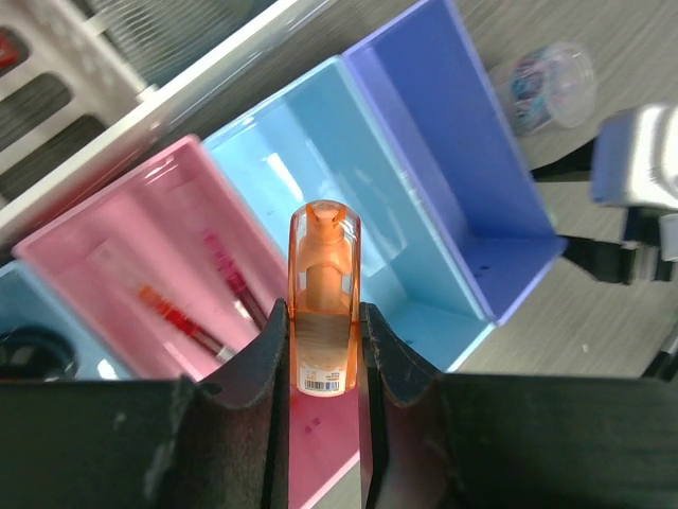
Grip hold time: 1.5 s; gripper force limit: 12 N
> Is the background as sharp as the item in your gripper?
No, the background is blurrier
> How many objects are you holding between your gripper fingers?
You are holding one object between your gripper fingers.
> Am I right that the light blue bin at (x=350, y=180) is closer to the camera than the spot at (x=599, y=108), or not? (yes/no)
Yes
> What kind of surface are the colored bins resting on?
A grey wood-grain surface
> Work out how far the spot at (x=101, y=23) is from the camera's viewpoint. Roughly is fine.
0.20 meters
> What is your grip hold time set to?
Your grip hold time is set to 1.5 s.
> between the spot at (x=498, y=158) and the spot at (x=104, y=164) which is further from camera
The spot at (x=498, y=158)
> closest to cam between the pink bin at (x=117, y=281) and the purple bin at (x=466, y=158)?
The pink bin
